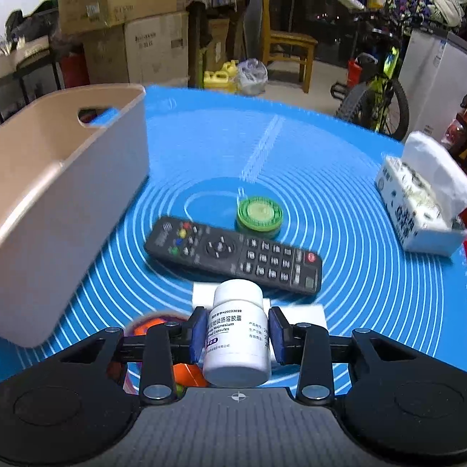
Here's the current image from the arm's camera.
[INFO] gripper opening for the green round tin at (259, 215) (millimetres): 50
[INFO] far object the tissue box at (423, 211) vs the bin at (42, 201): tissue box
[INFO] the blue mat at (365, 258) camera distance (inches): 11
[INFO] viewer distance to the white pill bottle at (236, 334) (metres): 0.12
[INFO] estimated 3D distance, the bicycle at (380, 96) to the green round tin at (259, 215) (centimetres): 80
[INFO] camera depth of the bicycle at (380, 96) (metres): 0.70
